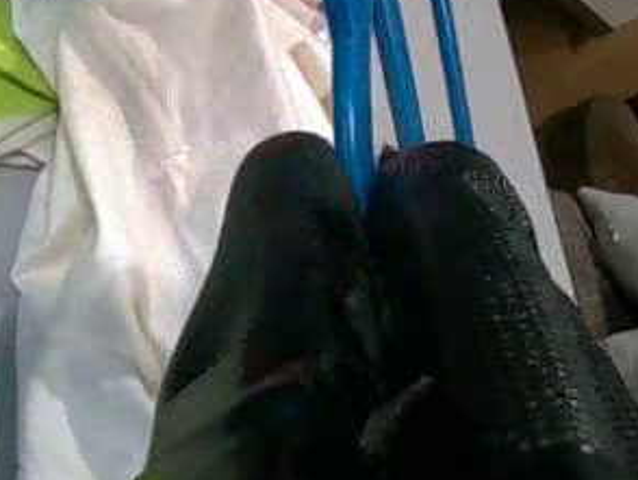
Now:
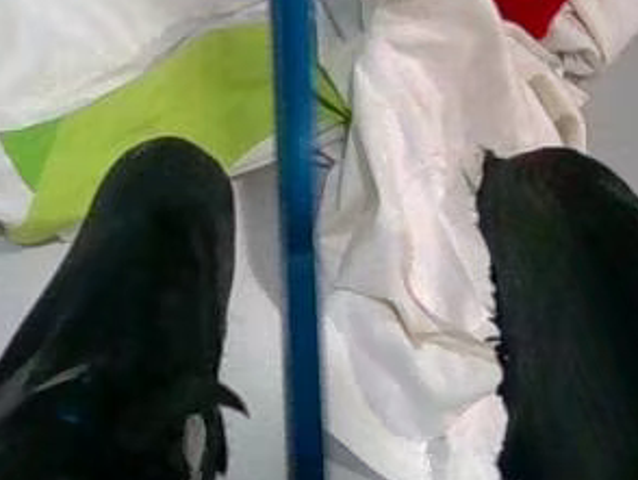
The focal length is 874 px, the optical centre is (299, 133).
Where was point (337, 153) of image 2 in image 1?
[45, 153]
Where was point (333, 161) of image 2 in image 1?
[40, 164]
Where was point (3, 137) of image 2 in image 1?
out of view
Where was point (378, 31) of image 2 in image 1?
out of view
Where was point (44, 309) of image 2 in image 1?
on the gripper
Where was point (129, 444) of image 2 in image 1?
on the gripper
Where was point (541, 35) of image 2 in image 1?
out of view
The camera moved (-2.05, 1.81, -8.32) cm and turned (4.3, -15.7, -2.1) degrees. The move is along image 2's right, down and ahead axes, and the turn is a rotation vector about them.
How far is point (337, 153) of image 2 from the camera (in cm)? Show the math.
Same point in image 1: (45, 153)
Lens distortion: small
Without the rotation = (45, 153) rotated by (-4.3, 15.7, 2.1) degrees = (289, 212)
Shift in y = 212 − 153 = 59 px
Pixels from centre = 212 − 133 = 79 px
Depth = (focal length × move down − pixels from centre × move ahead) ÷ shift = (874 × 1.81 − 79 × (-8.32)) ÷ 59 = (1581.94 − (-657.28)) ÷ 59 = 2239.22 ÷ 59 = 38.0 cm
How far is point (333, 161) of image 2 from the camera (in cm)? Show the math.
Same point in image 1: (40, 164)
Lens distortion: small
Without the rotation = (40, 164) rotated by (-4.3, 15.7, 2.1) degrees = (284, 223)
Shift in y = 223 − 161 = 62 px
Pixels from centre = 223 − 133 = 90 px
Depth = (focal length × move down − pixels from centre × move ahead) ÷ shift = (874 × 1.81 − 90 × (-8.32)) ÷ 62 = (1581.94 − (-748.8)) ÷ 62 = 2330.74 ÷ 62 = 37.6 cm
